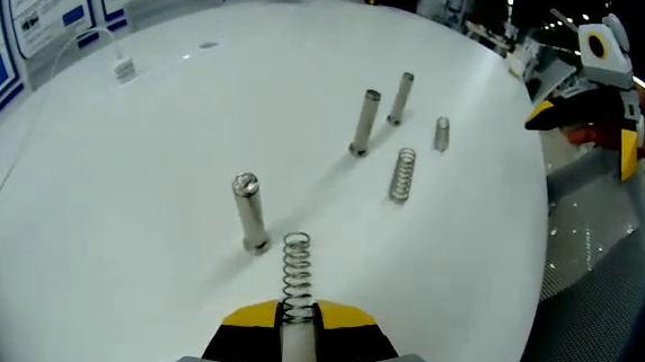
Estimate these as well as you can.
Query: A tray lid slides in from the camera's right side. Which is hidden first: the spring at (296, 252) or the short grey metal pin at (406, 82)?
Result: the short grey metal pin
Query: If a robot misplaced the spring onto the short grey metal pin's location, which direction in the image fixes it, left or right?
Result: left
